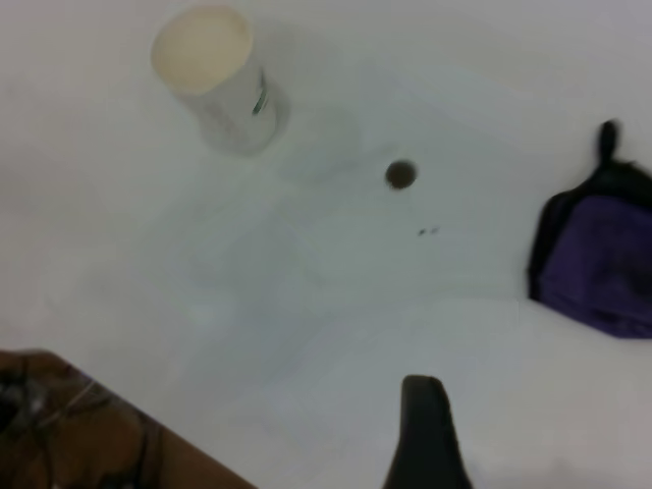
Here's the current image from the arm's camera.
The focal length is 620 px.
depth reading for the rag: 46 cm
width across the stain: 3 cm
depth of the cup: 51 cm
